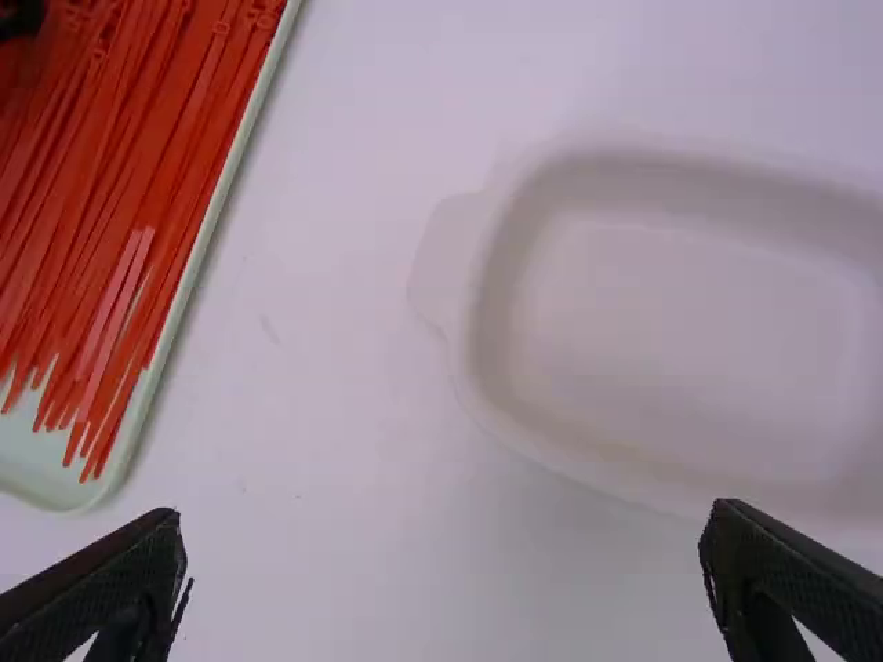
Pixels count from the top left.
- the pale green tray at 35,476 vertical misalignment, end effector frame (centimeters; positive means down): 12.3
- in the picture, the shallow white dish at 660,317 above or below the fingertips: above
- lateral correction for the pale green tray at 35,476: left
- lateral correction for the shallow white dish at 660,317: right
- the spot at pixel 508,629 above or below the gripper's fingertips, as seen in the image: below
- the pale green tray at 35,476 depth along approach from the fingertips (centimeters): 15.8
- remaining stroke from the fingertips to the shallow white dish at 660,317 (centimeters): 15.6
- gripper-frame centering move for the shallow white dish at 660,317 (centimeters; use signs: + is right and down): [9.8, 2.7]
